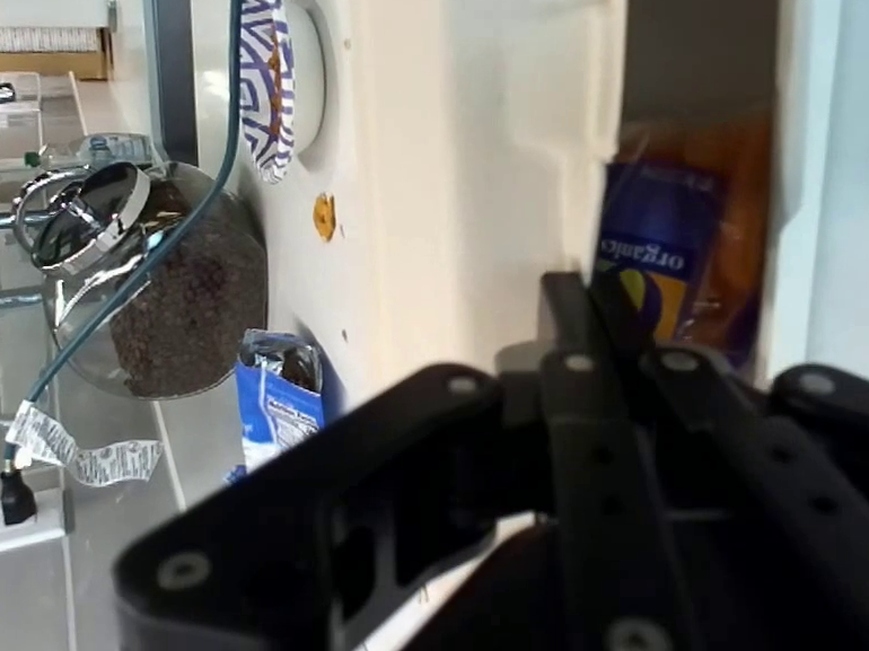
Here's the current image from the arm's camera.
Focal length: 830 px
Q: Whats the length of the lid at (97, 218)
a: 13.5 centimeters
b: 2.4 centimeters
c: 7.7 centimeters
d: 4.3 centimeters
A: a
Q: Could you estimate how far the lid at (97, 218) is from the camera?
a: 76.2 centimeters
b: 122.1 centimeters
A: a
